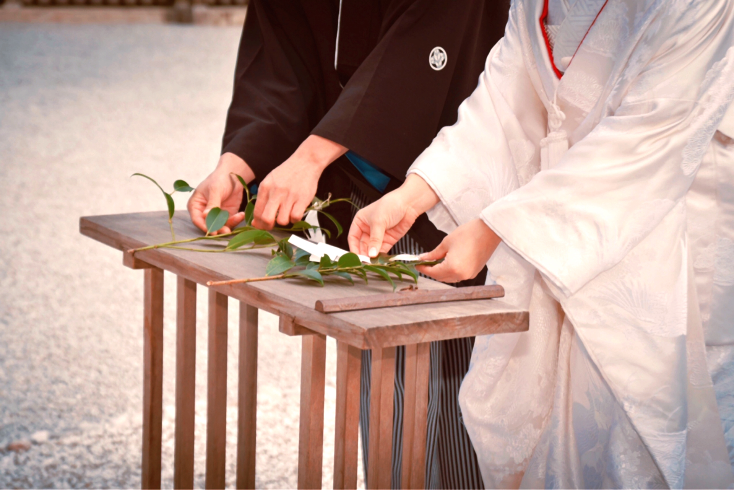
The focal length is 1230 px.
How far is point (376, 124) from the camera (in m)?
2.53
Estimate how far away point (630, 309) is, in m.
2.15
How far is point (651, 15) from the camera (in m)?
2.07
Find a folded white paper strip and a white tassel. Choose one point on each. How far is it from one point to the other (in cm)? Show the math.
Folded white paper strip: pixel (321, 249), depth ≈ 219.6 cm
White tassel: pixel (553, 139), depth ≈ 227.6 cm
Offset in the image plane ≈ 47.2 cm
Depth offset = 227.6 − 219.6 = 8.0 cm
Total distance = √(offset in the image plane² + depth offset²) = √(47.2² + 8.0²) = 47.9 cm
